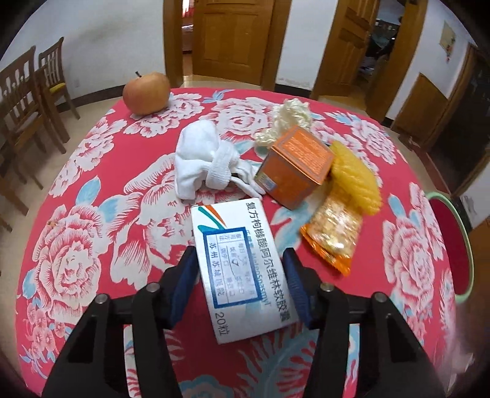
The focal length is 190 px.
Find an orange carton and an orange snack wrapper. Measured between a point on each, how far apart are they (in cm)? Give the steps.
Orange carton: at (294, 166), depth ~ 12.4 cm
Orange snack wrapper: at (333, 235), depth ~ 13.0 cm
Offset across the image ~ 6.0 cm
Depth offset = 13.0 - 12.4 = 0.6 cm
Straight-line distance = sqrt(offset across the image**2 + depth offset**2) = sqrt(6.0**2 + 0.6**2) = 6.0 cm
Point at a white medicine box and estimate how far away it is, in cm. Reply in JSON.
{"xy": [237, 260], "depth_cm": 10.8}
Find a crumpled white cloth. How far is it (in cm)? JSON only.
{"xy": [204, 162], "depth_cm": 13.5}
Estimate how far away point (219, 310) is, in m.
0.09
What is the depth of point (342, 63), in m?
1.43
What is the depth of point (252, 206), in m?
0.13
